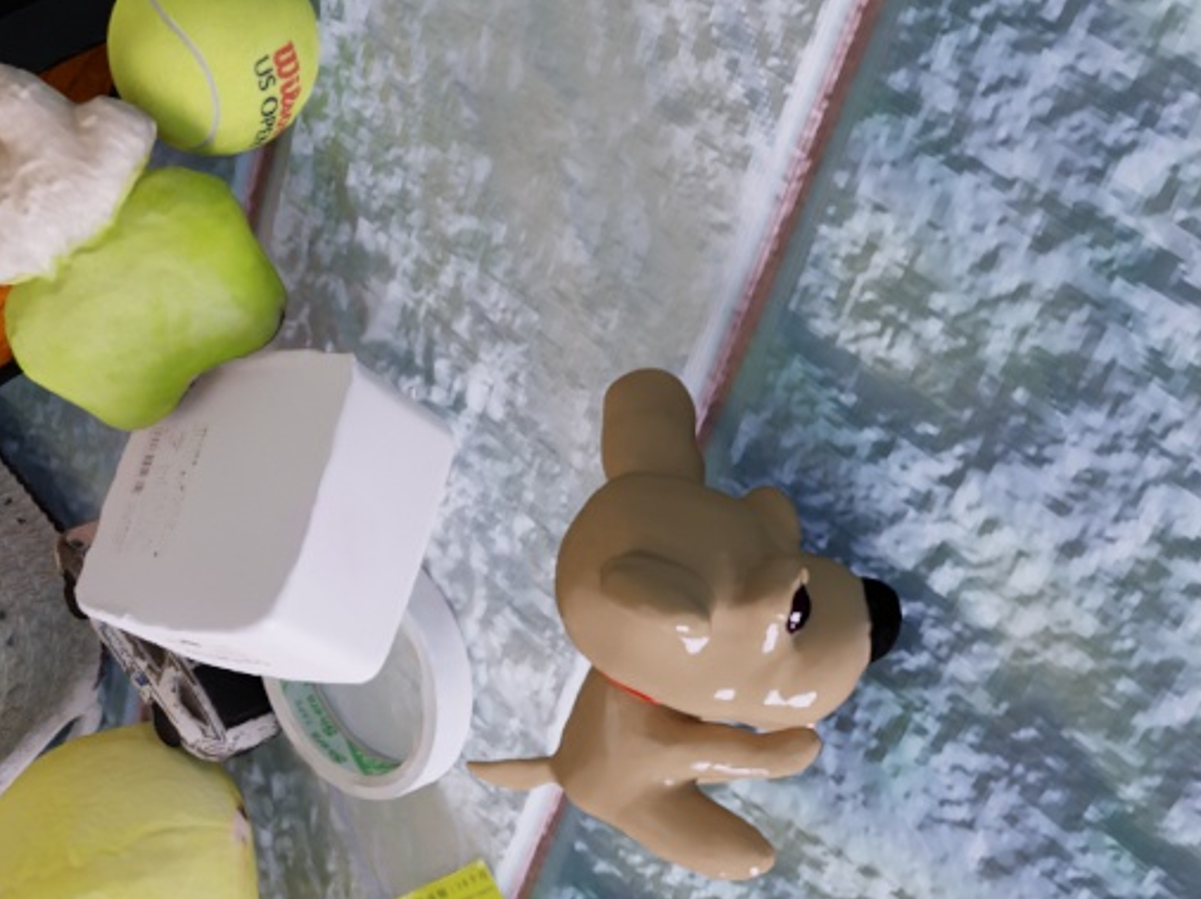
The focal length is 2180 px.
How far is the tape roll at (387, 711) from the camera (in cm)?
75.2
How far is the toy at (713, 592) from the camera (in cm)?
58.8
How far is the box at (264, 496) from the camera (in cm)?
71.3
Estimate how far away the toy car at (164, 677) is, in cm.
80.3
